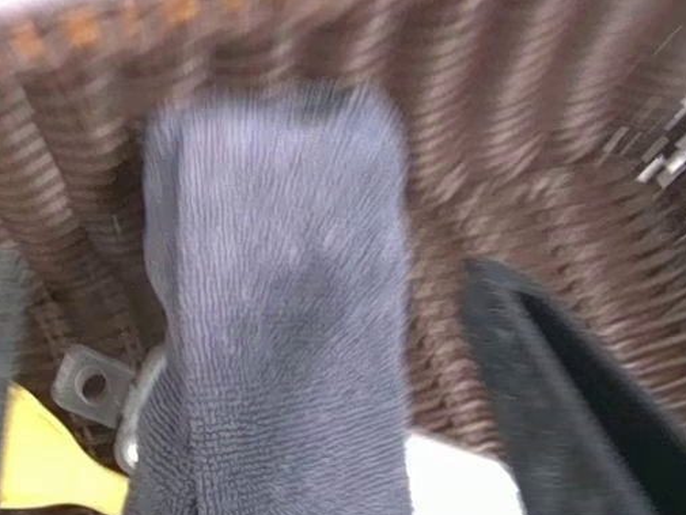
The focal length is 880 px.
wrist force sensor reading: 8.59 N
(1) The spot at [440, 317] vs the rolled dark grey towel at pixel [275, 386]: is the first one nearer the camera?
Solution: No.
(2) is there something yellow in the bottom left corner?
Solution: yes, there is
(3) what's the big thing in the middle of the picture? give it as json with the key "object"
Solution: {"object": "grey towel"}
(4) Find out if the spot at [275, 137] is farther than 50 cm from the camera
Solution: No.
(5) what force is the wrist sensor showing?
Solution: the wrist force sensor reads 8.59 N.
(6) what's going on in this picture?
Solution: a blurry close-up of a folded or rolled grey cloth in a brown woven basket, with a few other items around it, including something yellow and something white.
